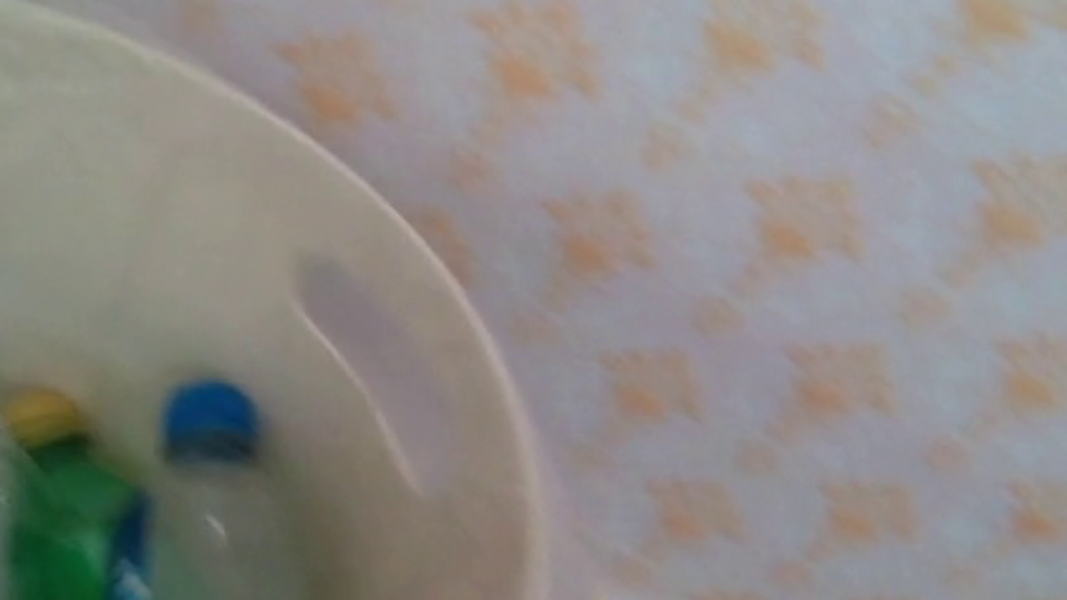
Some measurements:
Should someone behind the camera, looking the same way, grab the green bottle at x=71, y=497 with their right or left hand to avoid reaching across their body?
Left
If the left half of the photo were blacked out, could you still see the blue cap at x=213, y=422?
No
